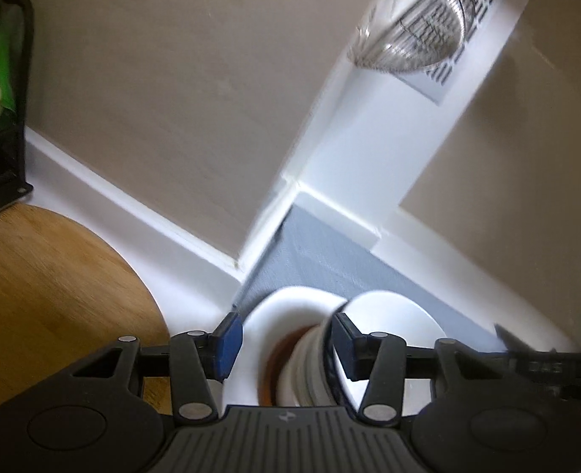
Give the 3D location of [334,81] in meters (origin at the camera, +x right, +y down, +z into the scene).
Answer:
(0.030, -0.107, 0.197)

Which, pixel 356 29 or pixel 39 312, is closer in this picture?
pixel 356 29

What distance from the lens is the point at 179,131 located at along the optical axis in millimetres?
233

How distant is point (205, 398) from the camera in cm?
6.5

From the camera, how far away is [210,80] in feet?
0.675

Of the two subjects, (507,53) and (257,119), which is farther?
(507,53)

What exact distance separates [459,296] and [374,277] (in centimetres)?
25.9

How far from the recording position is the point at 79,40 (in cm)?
20.6

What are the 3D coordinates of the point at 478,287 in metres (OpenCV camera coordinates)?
(0.426, 0.112, 0.614)

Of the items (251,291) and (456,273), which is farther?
(456,273)

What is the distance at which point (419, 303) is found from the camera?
45.5 centimetres

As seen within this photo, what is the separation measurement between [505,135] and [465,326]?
0.362 meters

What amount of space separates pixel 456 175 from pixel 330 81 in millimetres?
455

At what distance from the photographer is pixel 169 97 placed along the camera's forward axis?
0.220 meters

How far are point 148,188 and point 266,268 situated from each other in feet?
0.511

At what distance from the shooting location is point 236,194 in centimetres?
24.8

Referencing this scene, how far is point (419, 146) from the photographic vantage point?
1.309 feet
